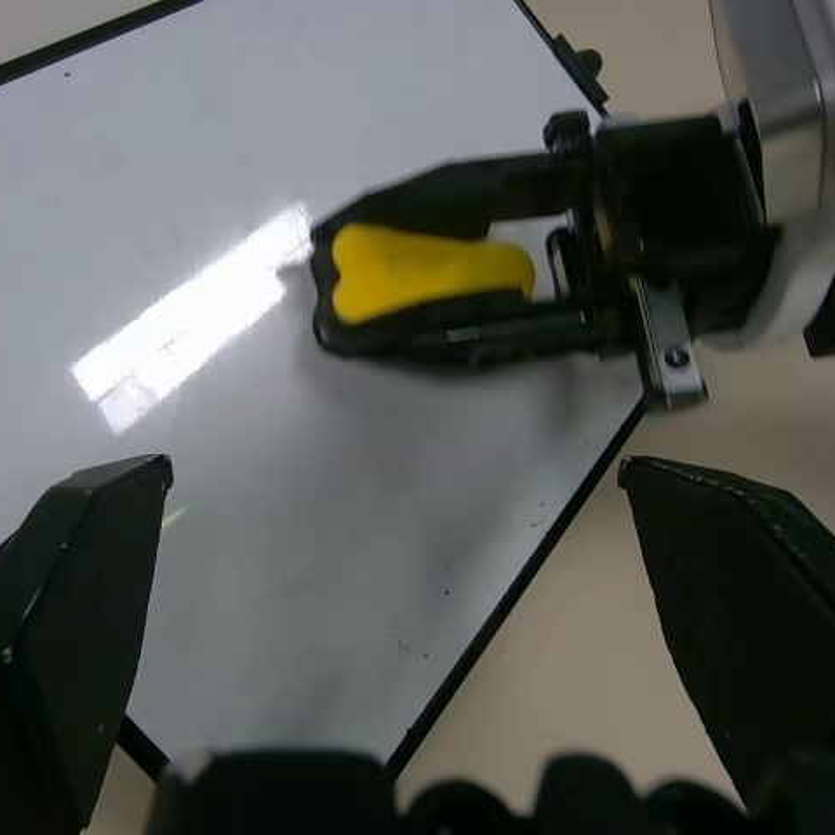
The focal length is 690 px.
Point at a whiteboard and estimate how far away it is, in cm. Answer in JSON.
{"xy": [51, 282], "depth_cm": 16.1}
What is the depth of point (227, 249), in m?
0.184
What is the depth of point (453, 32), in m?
0.245
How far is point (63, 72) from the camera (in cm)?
17.8
